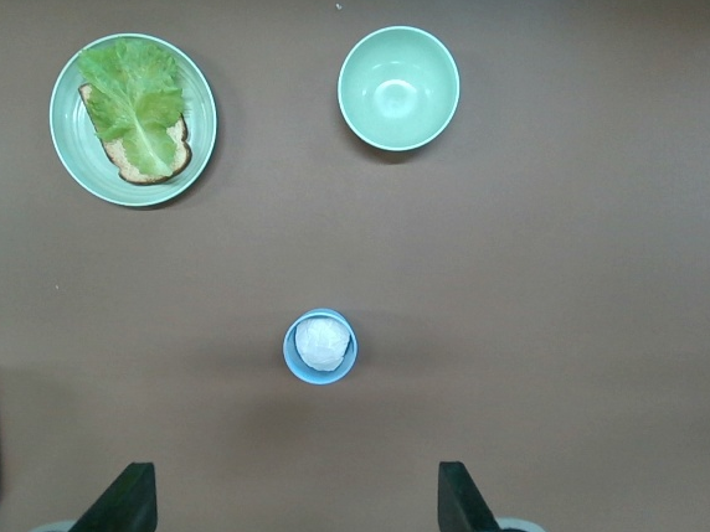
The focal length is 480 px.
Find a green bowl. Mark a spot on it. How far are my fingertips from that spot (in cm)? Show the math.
Where the fingertips would meet: at (299, 473), depth ~ 16.4 cm
Green bowl: at (397, 76), depth ~ 56.6 cm
Ahead = object depth - fingertip depth = 56.6 - 16.4 = 40.2 cm
Right of the fingertips ~ 9.1 cm
Down from the fingertips ~ -31.7 cm
Total distance = sqrt(ahead**2 + right**2 + down**2) = sqrt(40.2**2 + 9.1**2 + (-31.7)**2) = 52.0 cm
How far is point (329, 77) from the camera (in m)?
0.58
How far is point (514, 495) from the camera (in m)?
0.64
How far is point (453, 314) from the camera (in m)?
0.61
